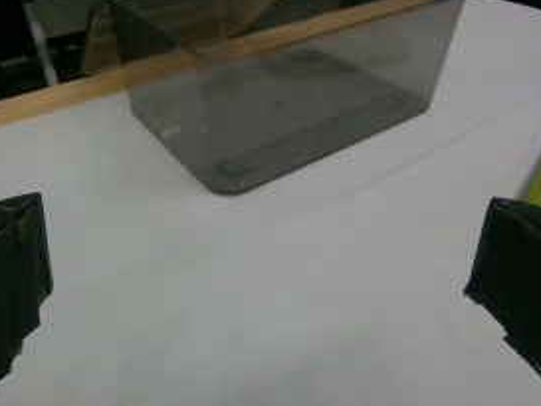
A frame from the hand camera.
From the lens, point (448, 177) is about 32.0 centimetres away.
Of point (54, 153) and point (310, 357), the one with the larger depth is point (54, 153).
The camera's distance to point (78, 137) comes out to 34.4 centimetres.
In the real scene, point (54, 153) and point (143, 10) are separated by 14.0 centimetres, point to point.
Point (90, 197) sits 28.9 centimetres from the camera.
The estimated depth of point (84, 94) from the camera is 43.3 centimetres.
